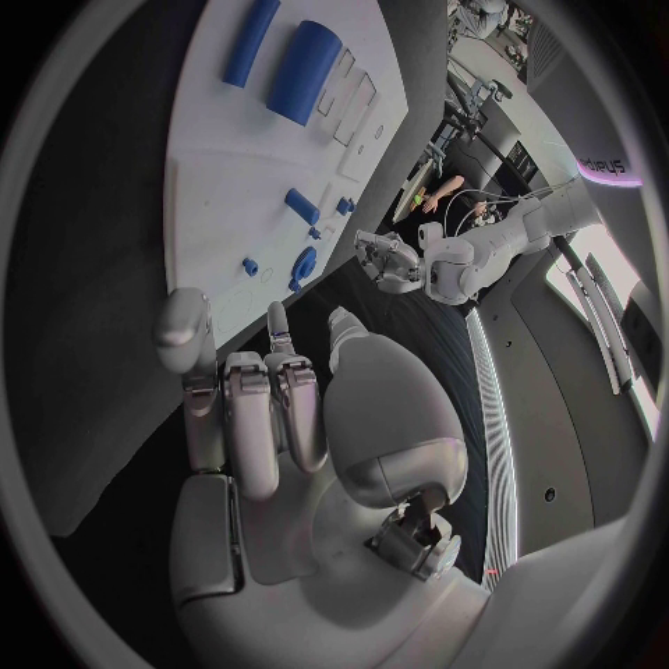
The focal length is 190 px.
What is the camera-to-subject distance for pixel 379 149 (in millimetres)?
283

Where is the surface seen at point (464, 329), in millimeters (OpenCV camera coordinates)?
(2151, -59, 2537)

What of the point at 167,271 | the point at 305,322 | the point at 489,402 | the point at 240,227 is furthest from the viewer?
the point at 489,402

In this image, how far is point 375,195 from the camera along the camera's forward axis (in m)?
0.479

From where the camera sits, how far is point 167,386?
193mm

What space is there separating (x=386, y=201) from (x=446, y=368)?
4.365 ft

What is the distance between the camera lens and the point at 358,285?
135.1cm

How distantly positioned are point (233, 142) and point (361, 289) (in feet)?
4.241

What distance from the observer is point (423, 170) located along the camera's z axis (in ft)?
4.193

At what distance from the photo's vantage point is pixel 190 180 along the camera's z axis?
81 millimetres

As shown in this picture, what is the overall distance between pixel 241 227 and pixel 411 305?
5.920 feet

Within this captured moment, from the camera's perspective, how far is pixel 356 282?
53.13 inches

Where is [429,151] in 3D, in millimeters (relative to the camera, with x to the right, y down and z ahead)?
(871, -1285, 1199)

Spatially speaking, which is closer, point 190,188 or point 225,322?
point 190,188

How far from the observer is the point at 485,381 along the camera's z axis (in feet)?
5.377

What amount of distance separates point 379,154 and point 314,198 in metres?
0.193

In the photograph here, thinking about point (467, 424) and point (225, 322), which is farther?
point (467, 424)

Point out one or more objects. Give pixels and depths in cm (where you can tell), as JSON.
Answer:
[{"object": "cylinder", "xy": [304, 70]}, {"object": "board", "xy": [222, 154], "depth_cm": 9.0}]
